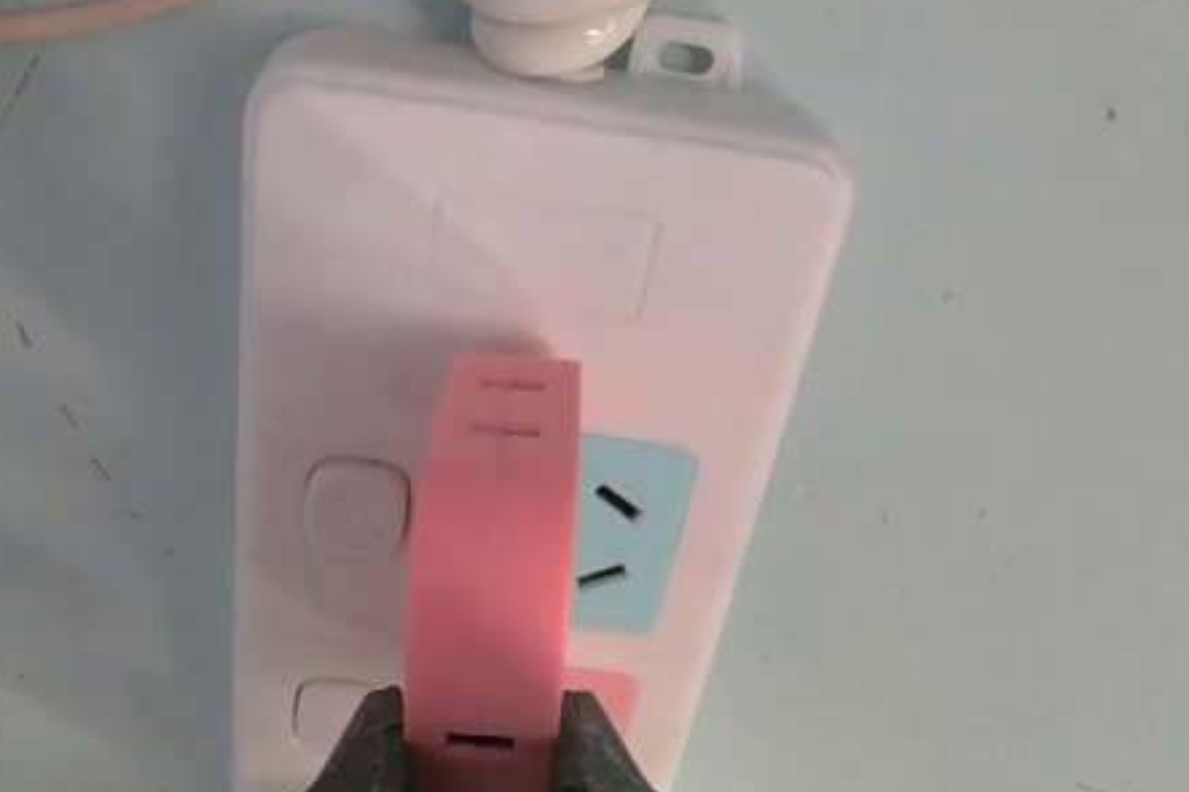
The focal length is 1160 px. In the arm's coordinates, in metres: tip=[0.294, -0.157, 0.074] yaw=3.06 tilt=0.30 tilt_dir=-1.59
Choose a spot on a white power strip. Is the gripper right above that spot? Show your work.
White power strip: at (540, 221)
Spot straight below the gripper: (492, 715)
Error right in the image: about 0.007 m
Error up in the image: about 0.055 m
Image right, in the arm's axes = (cos(yaw), sin(yaw)) = (cos(3.06), sin(3.06)) = (-0.997, 0.082)
Image up, in the arm's axes = (-sin(yaw), cos(yaw)) = (-0.082, -0.997)
Move = error right * image right + error up * image up = 0.007 * (-0.997, 0.082) + 0.055 * (-0.082, -0.997) = (-0.011, -0.054) m
Target = tip + move = (0.294, -0.157) + (-0.011, -0.054) = (0.283, -0.211) m
Length of the move = sqrt((-0.011)^2 + (-0.054)^2) = 0.055 m
Lined up (within 0.02 m)? 0.055 >= 0.02, so no
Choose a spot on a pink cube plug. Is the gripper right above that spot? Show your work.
Pink cube plug: at (497, 554)
Spot straight below the gripper: (492, 715)
Error right in the image: about 0.002 m
Error up in the image: about 0.033 m
Image right, in the arm's axes = (cos(yaw), sin(yaw)) = (cos(3.06), sin(3.06)) = (-0.997, 0.082)
Image up, in the arm's axes = (-sin(yaw), cos(yaw)) = (-0.082, -0.997)
Move = error right * image right + error up * image up = 0.002 * (-0.997, 0.082) + 0.033 * (-0.082, -0.997) = (-0.005, -0.033) m
Target = tip + move = (0.294, -0.157) + (-0.005, -0.033) = (0.289, -0.190) m
Length of the move = sqrt((-0.005)^2 + (-0.033)^2) = 0.033 m
Lined up (within 0.02 m)? 0.033 >= 0.02, so no
